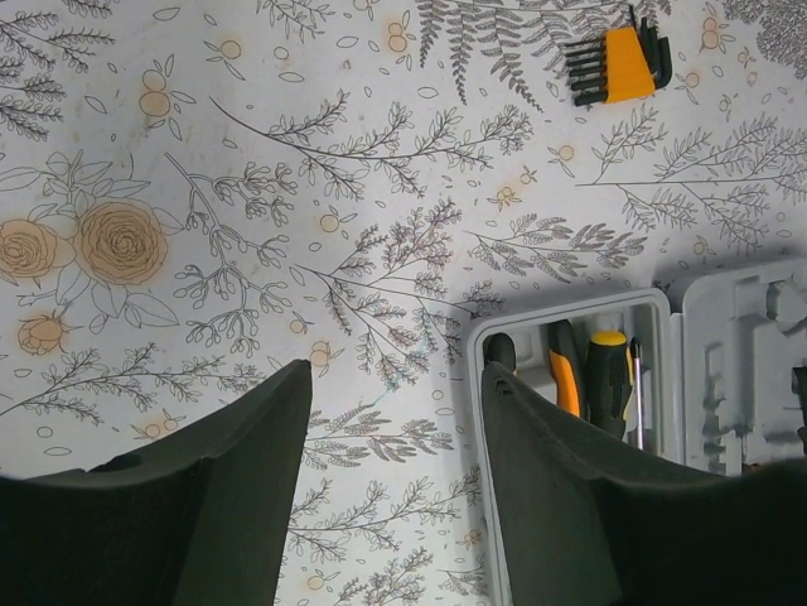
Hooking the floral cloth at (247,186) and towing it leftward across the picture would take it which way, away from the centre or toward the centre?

away from the centre

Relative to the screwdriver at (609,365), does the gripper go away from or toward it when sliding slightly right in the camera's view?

toward

